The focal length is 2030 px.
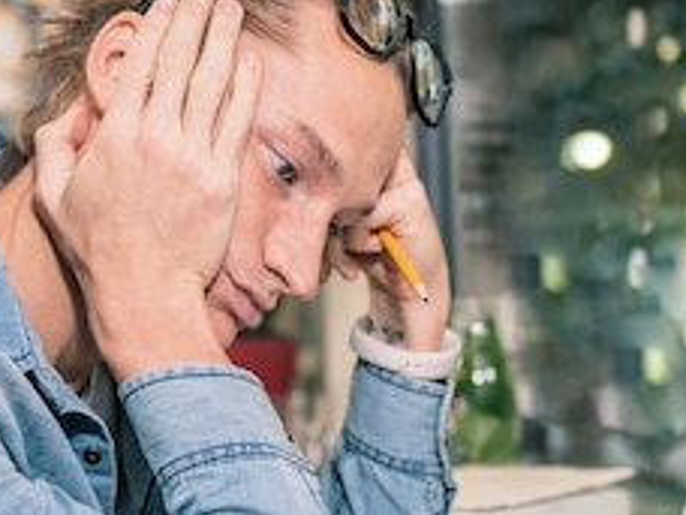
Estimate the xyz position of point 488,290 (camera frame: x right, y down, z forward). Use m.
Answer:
(0.25, 0.06, 3.49)

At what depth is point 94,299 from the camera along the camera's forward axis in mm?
1352

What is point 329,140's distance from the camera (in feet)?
4.69

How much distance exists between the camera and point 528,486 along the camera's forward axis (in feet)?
6.74

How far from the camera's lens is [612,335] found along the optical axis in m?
3.02

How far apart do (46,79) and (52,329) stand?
203 mm

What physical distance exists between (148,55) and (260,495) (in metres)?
0.33

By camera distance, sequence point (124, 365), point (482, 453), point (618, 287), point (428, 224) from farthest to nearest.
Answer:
1. point (618, 287)
2. point (482, 453)
3. point (428, 224)
4. point (124, 365)

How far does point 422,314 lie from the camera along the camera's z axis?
1723mm

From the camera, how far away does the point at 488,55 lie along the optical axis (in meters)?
3.64

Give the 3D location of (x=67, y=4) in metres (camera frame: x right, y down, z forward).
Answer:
(-0.20, -0.19, 1.52)

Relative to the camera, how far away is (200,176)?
1.36 metres

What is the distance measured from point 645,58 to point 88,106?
157 centimetres

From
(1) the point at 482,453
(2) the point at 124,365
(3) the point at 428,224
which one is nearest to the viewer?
(2) the point at 124,365

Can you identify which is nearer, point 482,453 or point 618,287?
point 482,453

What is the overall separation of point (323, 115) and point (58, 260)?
0.70ft

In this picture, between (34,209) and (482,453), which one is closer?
(34,209)

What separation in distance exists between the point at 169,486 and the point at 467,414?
123 cm

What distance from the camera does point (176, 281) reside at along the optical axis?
1.35 meters

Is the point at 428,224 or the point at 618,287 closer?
the point at 428,224

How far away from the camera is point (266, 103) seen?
1.42m

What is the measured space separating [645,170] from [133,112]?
1621 millimetres

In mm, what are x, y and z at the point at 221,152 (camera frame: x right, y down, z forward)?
(-82, -71, 1378)
